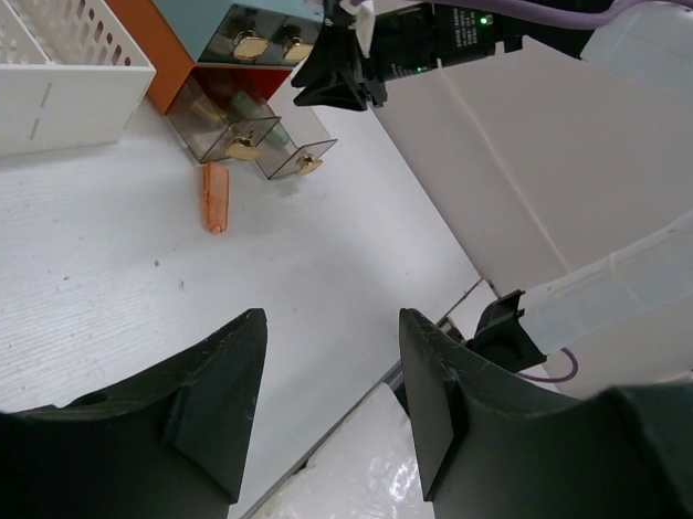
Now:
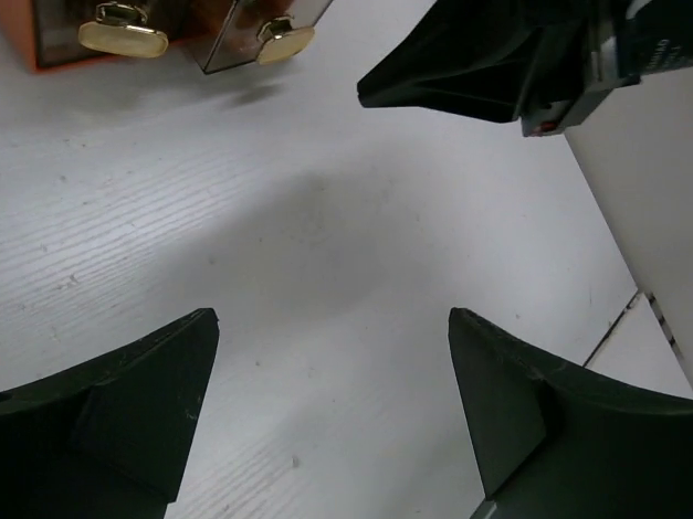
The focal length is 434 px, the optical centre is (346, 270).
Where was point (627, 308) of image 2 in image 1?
[475, 285]
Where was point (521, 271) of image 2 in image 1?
[404, 250]
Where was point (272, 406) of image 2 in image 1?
[279, 280]
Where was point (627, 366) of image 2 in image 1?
[479, 316]
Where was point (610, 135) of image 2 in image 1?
[447, 185]
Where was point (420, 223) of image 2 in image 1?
[344, 214]
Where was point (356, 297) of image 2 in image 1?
[315, 241]
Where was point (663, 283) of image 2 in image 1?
[494, 272]
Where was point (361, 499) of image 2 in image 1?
[330, 338]
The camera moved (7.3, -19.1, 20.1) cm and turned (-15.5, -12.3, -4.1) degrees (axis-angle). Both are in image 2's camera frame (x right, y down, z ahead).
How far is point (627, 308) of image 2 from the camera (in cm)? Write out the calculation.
Same point in image 1: (475, 285)
Lens distortion: small
Corrected for the turn = (475, 285) rotated by (15.5, 12.3, 4.1) degrees = (594, 175)
Parallax in y = 175 - 308 = -133 px
Pixels from centre = 175 - 270 = -95 px
Depth = (focal length · move down - pixels from centre · move ahead) / parallax = (434 · (-19.1) - (-95) · 20.1) / (-133) = (-8289.4 - (-1909.5)) / (-133) = -6379.9 / (-133) = 48.0 cm
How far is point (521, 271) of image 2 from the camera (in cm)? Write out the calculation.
Same point in image 1: (404, 250)
Lens distortion: small
Corrected for the turn = (404, 250) rotated by (15.5, 12.3, 4.1) degrees = (515, 131)
Parallax in y = 131 - 271 = -140 px
Pixels from centre = 131 - 270 = -139 px
Depth = (focal length · move down - pixels from centre · move ahead) / parallax = (434 · (-19.1) - (-139) · 20.1) / (-140) = (-8289.4 - (-2793.9)) / (-140) = -5495.5 / (-140) = 39.3 cm
